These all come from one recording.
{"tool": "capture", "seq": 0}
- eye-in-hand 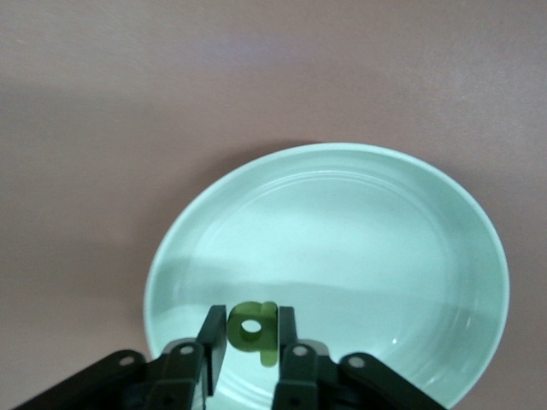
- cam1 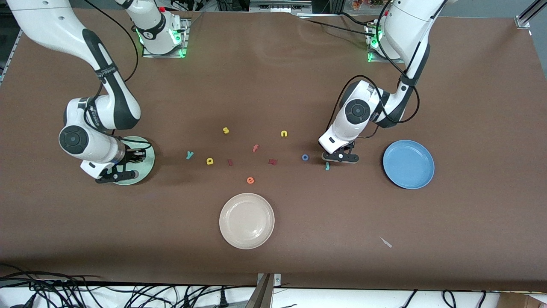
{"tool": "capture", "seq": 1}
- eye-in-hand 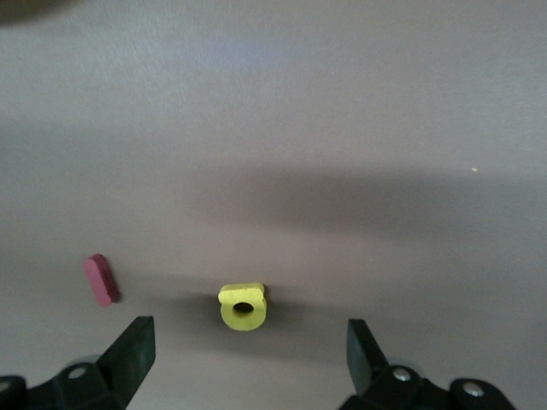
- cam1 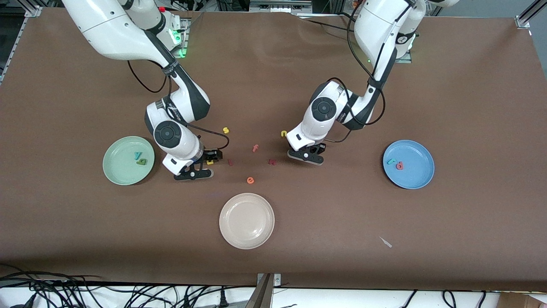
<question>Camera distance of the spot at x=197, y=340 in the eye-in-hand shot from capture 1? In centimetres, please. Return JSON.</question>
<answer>{"result_cm": 19.0}</answer>
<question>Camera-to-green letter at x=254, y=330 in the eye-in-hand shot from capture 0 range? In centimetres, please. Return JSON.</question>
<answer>{"result_cm": 16.0}</answer>
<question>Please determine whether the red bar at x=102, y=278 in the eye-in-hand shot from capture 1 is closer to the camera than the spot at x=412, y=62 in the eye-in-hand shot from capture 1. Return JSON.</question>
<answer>{"result": false}</answer>
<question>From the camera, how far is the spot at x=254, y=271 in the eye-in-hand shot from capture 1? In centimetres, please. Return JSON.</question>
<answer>{"result_cm": 17.9}</answer>
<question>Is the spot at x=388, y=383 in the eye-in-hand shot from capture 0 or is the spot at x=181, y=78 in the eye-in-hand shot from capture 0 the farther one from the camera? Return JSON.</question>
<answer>{"result": "spot at x=181, y=78 in the eye-in-hand shot from capture 0"}</answer>
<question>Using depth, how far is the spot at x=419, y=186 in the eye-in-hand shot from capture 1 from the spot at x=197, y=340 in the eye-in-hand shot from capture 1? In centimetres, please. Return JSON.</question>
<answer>{"result_cm": 14.9}</answer>
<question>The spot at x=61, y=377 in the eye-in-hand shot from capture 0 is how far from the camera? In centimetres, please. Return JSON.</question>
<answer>{"result_cm": 21.9}</answer>
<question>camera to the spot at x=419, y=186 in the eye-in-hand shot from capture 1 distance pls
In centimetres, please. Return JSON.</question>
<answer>{"result_cm": 16.5}</answer>
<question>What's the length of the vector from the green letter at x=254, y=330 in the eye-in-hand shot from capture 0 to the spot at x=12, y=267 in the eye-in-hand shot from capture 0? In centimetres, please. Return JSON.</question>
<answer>{"result_cm": 15.2}</answer>
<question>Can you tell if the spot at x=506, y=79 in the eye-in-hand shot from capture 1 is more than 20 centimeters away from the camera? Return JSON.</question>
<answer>{"result": false}</answer>
